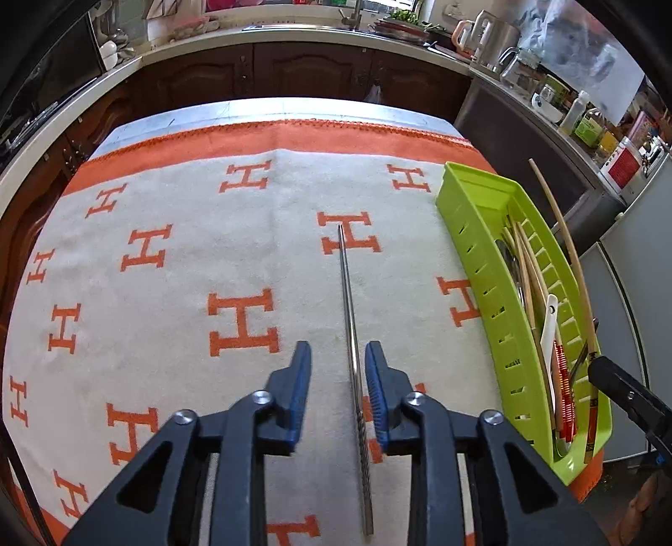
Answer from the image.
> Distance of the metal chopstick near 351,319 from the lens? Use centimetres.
17.1 cm.
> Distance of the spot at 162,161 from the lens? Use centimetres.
23.1 cm.
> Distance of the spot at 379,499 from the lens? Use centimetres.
11.4 cm.
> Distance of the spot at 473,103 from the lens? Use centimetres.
64.2 cm.
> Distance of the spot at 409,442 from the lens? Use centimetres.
6.7 cm.
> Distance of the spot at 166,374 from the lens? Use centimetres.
13.3 cm.
